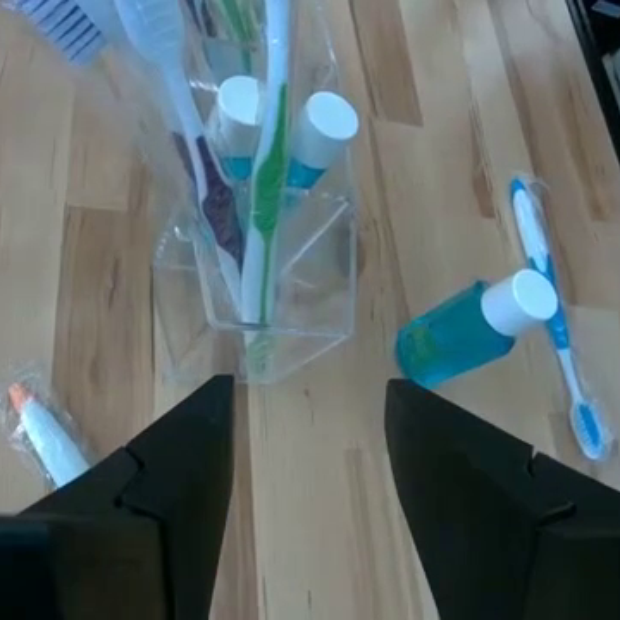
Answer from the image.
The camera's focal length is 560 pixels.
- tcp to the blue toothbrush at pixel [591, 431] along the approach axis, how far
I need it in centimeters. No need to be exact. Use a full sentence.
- Along where the gripper points, the separation between its tips and the blue toothbrush at pixel [591, 431] is 18 cm.
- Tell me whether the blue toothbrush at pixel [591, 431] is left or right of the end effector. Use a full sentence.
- The blue toothbrush at pixel [591, 431] is positioned to the gripper's right.
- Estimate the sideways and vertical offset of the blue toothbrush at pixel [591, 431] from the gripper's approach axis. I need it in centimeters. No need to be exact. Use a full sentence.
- The in-plane displacement from the gripper axis to the blue toothbrush at pixel [591, 431] amounts to 18 cm to the right and 11 cm down.
